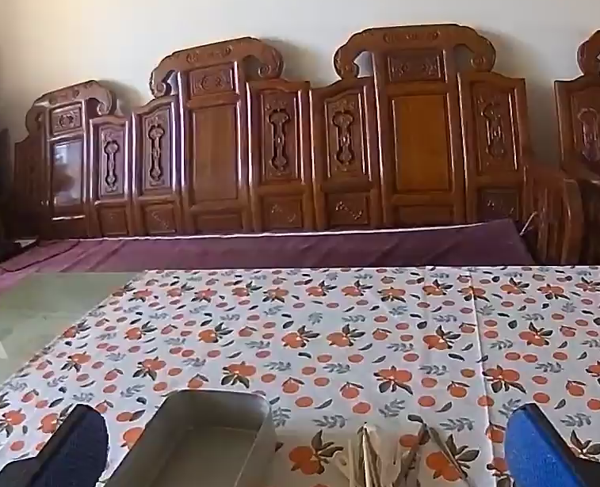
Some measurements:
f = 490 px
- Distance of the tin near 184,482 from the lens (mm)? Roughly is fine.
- 444mm.
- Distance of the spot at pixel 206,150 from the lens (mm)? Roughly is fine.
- 1706mm.
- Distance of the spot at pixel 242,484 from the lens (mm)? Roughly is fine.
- 383mm.
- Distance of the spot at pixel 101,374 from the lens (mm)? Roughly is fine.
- 661mm.
